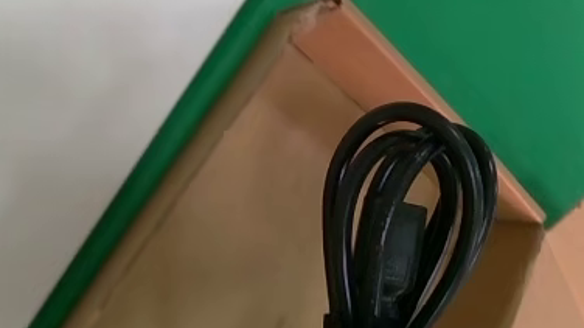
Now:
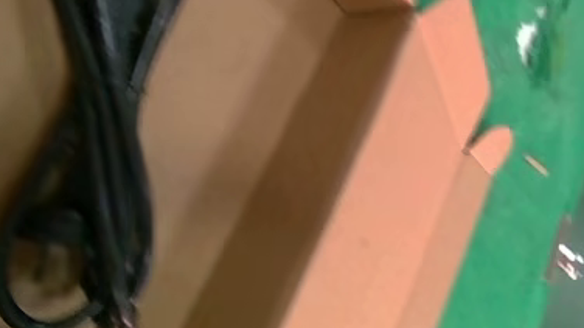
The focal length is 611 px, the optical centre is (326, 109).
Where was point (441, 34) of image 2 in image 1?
[572, 243]
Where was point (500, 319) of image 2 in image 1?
out of view
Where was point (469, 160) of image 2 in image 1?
out of view
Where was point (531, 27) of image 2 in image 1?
out of view
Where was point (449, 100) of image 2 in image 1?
[581, 300]
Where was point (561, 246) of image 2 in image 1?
out of view
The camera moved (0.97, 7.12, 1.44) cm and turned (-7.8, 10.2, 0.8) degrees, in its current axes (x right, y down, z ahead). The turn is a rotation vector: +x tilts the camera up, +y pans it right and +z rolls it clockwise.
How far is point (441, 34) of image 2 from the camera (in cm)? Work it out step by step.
In image 1: (572, 243)
Lens distortion: small
Corrected for the turn = (572, 243) rotated by (7.8, -10.2, -0.8) degrees = (450, 151)
Shift in y = 151 − 34 = 117 px
Pixels from centre = 151 − 109 = 42 px
Depth = (focal length × move down − pixels from centre × move ahead) / shift = (611 × 7.12 − 42 × 1.44) / 117 = (4350.32 − 60.48) / 117 = 4289.84 / 117 = 36.7 cm
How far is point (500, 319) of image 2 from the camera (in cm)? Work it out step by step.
In image 1: out of view, so can't triangulate
Depth by eye ≈ 54.7 cm
